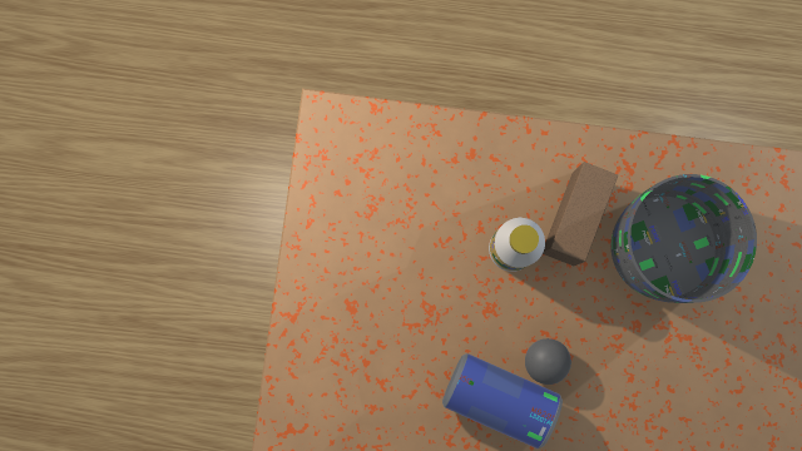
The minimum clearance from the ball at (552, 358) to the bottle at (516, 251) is 3.3 in.
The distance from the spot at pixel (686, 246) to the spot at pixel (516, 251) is 9.7 in.
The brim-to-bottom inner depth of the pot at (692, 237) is 4.7 in.
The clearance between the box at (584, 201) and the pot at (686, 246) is 0.9 in.
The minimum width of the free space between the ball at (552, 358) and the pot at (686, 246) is 4.0 in.
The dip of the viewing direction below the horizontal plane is 84°.
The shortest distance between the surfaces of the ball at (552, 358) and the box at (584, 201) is 3.5 in.
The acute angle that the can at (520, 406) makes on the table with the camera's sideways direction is 24°.
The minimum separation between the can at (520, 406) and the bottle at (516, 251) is 4.2 in.
